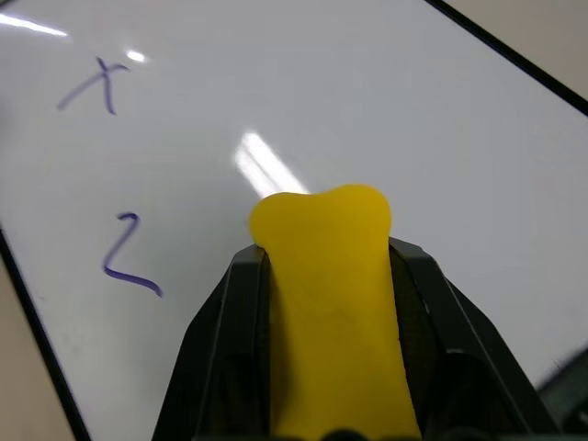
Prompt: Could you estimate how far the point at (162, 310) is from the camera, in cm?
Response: 13.4 cm

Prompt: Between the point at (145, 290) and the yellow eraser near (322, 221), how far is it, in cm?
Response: 8.2 cm

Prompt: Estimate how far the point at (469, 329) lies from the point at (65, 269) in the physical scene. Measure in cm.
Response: 14.5 cm

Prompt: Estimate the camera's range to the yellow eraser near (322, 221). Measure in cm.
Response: 9.2 cm

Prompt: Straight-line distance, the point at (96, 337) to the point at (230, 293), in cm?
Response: 8.9 cm

